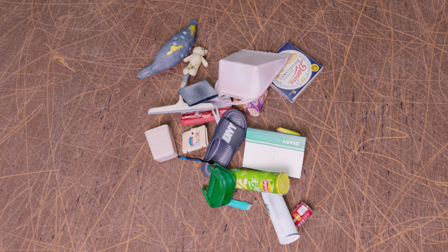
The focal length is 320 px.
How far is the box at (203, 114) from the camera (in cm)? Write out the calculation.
Endpoints: (182, 124), (231, 99)
True span ≈ 20.9 cm
Span in pixels = √((231 - 182)² + (124 - 99)²) = 55 px
Depth = focal length × true span / span in pixels = 320 × 20.9 / 55 = 121.6 cm
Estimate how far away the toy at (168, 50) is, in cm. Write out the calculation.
Endpoints: (139, 78), (197, 21)
True span ≈ 32.4 cm
Span in pixels = √((197 - 139)² + (78 - 21)²) = 81 px
Depth = focal length × true span / span in pixels = 320 × 32.4 / 81 = 128.0 cm
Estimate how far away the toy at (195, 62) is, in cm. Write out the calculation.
Endpoints: (207, 50), (183, 74)
True span ≈ 13.5 cm
Span in pixels = √((207 - 183)² + (74 - 50)²) = 34 px
Depth = focal length × true span / span in pixels = 320 × 13.5 / 34 = 127.1 cm
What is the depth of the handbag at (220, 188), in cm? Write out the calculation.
Endpoints: (215, 163), (215, 207)
True span ≈ 15.3 cm
Span in pixels = 207 - 163 = 44 px
Depth = focal length × true span / span in pixels = 320 × 15.3 / 44 = 111.3 cm
